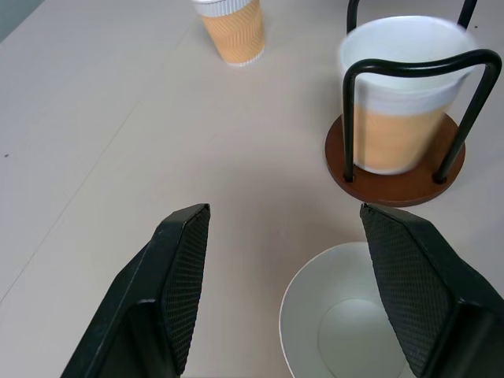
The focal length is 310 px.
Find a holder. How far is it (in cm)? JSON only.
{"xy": [415, 187], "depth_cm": 23.1}
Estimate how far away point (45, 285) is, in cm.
27.3
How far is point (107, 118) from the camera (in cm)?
35.9
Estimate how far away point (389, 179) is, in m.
0.240
